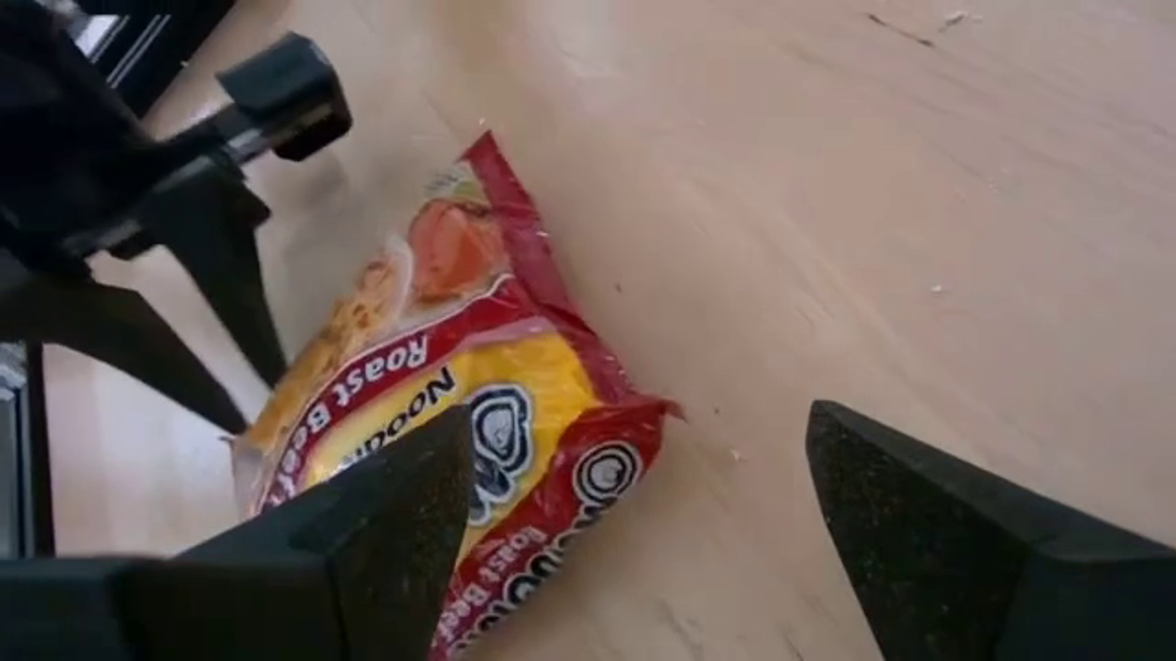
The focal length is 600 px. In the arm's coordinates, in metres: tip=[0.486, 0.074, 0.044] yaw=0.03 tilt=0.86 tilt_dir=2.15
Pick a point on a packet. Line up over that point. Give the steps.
Packet: pixel (454, 329)
Where the gripper would land: (729, 462)
Offset right in the picture: about -0.059 m
Offset up in the picture: about 0.034 m
Picture right, in the arm's axes = (cos(yaw), sin(yaw)) = (cos(0.03), sin(0.03)) = (1.000, 0.030)
Picture up, in the arm's axes = (-sin(yaw), cos(yaw)) = (-0.030, 1.000)
Move = offset right * picture right + offset up * picture up = -0.059 * (1.000, 0.030) + 0.034 * (-0.030, 1.000) = (-0.060, 0.032) m
New position = tip + move = (0.486, 0.074) + (-0.060, 0.032) = (0.426, 0.106) m
Length of the move = sqrt((-0.060)^2 + 0.032^2) = 0.068 m
Lined up already (within 0.02 m)? 0.068 >= 0.02, so no
